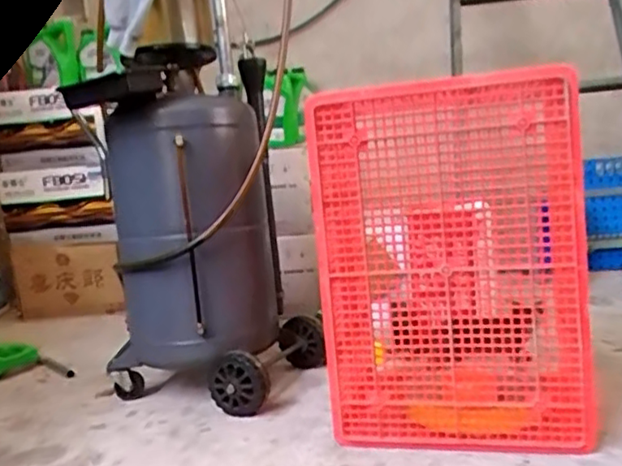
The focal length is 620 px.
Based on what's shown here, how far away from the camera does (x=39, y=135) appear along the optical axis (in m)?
2.102

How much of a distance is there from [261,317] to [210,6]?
716mm

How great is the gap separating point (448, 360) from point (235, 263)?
0.540 m

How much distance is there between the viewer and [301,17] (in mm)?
2222

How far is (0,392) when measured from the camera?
1681 mm

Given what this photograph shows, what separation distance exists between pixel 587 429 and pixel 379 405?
14.07 inches

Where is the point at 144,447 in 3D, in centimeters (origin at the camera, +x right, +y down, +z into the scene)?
(-33.2, 43.0, 124.9)

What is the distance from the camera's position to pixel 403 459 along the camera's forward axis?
1122mm

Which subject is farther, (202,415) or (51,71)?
(51,71)

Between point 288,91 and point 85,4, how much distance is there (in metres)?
0.857

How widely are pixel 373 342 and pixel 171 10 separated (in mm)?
850

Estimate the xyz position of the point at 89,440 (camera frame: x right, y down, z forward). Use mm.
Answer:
(-468, 439, 1321)

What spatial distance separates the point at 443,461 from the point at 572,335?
311 millimetres

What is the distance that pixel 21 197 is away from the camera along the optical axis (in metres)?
2.165

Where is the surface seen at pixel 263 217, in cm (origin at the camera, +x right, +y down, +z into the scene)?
(-11.5, -3.6, 150.7)

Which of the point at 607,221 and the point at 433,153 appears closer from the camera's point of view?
the point at 433,153

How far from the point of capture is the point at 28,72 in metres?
2.189

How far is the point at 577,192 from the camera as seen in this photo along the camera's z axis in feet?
3.318

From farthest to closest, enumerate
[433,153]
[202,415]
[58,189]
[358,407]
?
[58,189] → [202,415] → [358,407] → [433,153]

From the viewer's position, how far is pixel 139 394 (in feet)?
5.130

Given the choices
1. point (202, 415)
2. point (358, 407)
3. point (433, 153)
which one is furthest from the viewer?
point (202, 415)

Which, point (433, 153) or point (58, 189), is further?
point (58, 189)

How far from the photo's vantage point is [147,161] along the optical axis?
137.9 cm
